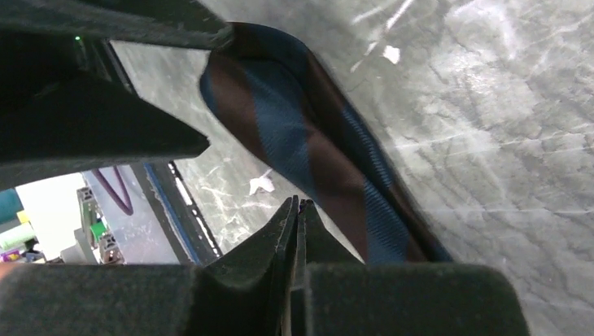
Give me the range from the camera to the surface at column 343, row 154. Give it in centimetres.
14.7
Tell me the distance from the viewpoint to the surface at column 479, row 331. Give it in centimetres.
2.9
Quick one: the surface at column 378, row 319 or the surface at column 303, row 123, which is farther out from the camera?
surface at column 303, row 123
What's the distance from my viewpoint to the surface at column 128, row 196, in centimetres?
50.5
whats closer to the camera the surface at column 314, row 173 or the surface at column 532, row 254
surface at column 532, row 254
Estimate the real-world distance between the surface at column 343, row 154 and the surface at column 314, row 173. Give it in centimetres.
1.4
